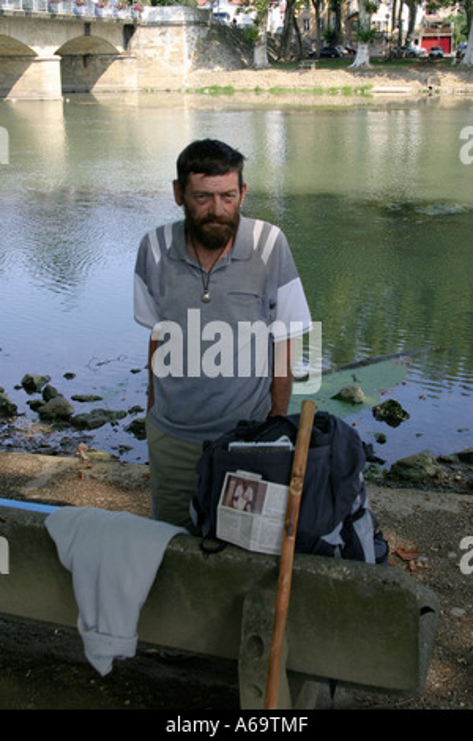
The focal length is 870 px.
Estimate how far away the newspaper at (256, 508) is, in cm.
213.9
